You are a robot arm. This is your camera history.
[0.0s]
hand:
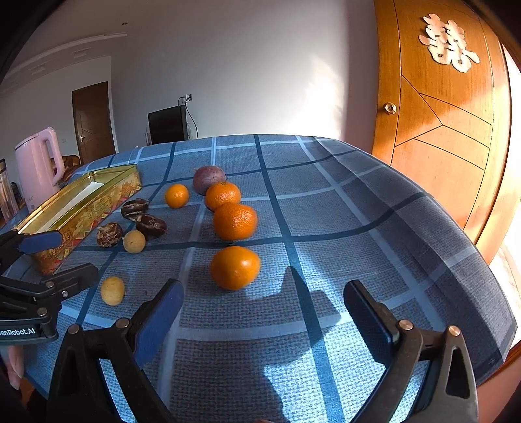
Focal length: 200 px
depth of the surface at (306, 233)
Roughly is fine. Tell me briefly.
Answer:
The surface at (306, 233) sits about 0.2 metres away.
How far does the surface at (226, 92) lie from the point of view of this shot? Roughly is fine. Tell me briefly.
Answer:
The depth is 1.4 metres.
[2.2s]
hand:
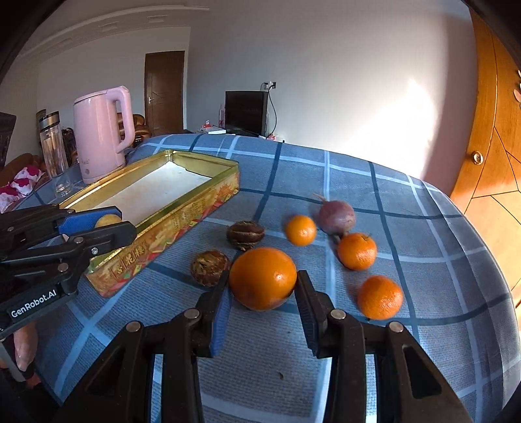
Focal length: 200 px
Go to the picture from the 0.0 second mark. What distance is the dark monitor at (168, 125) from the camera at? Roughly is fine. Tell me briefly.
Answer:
It's 1.7 metres away.
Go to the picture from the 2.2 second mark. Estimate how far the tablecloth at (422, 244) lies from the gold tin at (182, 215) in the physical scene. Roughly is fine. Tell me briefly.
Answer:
Looks like 0.4 metres.
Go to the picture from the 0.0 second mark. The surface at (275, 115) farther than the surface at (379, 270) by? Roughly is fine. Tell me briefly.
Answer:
Around 1.1 metres deeper.
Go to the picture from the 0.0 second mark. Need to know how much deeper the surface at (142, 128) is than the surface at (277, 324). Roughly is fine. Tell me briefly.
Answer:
2.2 metres behind.
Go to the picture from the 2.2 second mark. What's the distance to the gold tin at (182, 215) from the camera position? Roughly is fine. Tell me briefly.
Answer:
The depth is 0.2 metres.
